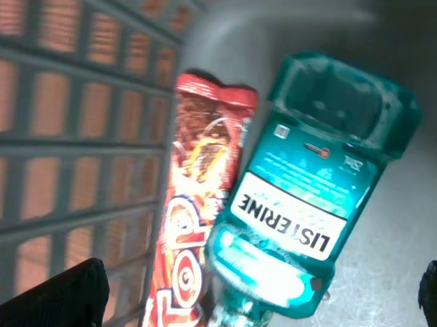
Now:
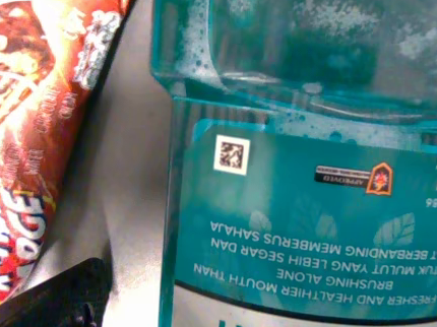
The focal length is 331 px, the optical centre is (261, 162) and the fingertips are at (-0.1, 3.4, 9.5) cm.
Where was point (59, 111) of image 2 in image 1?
[234, 156]
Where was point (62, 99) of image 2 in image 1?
[234, 151]
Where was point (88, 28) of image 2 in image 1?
[241, 124]
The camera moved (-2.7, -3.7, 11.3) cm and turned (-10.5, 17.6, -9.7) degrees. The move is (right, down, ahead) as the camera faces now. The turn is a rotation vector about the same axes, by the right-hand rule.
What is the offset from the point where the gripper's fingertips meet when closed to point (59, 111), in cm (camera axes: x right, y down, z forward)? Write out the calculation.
In image 1: (234, 156)
Lens distortion: small
With the camera's turn undone = (234, 156) rotated by (10.5, -17.6, 9.7) degrees = (131, 77)
Shift in x = 131 − 59 = 72 px
Pixels from centre = 131 − 261 = -130 px
Depth = (focal length × move right − pixels from centre × move ahead) / shift = (331 × (-2.7) − (-130) × 11.3) / 72 = (-893.7 − (-1469)) / 72 = 575.3 / 72 = 8.0 cm
Right of the camera = (x − centre x) × depth / focal length = (59 − 261) × 8.0 / 331 = -4.9 cm
Down from the camera = (y − centre y) × depth / focal length = (111 − 162) × 8.0 / 331 = -1.2 cm
Offset = (right, down, depth) − fingertips = (-4.9, -1.2, 8.0) − (-0.1, 3.4, 9.5) = (-4.8, -4.6, -1.5) cm
Would closing now pinch that exact spot? no
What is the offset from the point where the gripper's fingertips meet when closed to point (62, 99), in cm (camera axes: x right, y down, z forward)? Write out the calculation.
In image 1: (234, 151)
Lens distortion: small
With the camera's turn undone = (234, 151) rotated by (10.5, -17.6, 9.7) degrees = (132, 72)
Shift in x = 132 − 62 = 70 px
Pixels from centre = 132 − 261 = -129 px
Depth = (focal length × move right − pixels from centre × move ahead) / shift = (331 × (-2.7) − (-129) × 11.3) / 70 = (-893.7 − (-1457.7)) / 70 = 564 / 70 = 8.1 cm
Right of the camera = (x − centre x) × depth / focal length = (62 − 261) × 8.1 / 331 = -4.9 cm
Down from the camera = (y − centre y) × depth / focal length = (99 − 162) × 8.1 / 331 = -1.5 cm
Offset = (right, down, depth) − fingertips = (-4.9, -1.5, 8.1) − (-0.1, 3.4, 9.5) = (-4.8, -4.9, -1.4) cm
Would closing now pinch that exact spot? no
